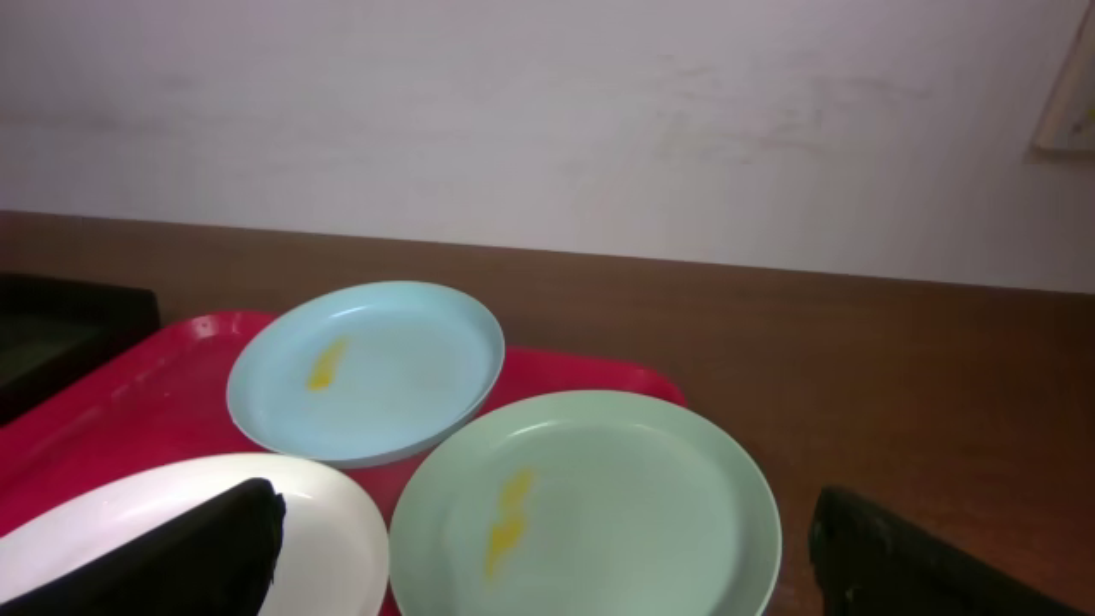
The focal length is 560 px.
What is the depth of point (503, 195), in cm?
62.4
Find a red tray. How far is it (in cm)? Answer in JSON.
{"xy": [139, 418], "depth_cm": 37.4}
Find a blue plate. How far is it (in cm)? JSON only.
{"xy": [363, 377], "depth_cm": 40.1}
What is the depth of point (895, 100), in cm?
51.4
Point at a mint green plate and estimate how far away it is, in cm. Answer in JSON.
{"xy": [587, 507], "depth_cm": 29.8}
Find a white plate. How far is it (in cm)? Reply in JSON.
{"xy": [332, 562], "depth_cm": 27.3}
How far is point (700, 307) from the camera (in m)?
0.53
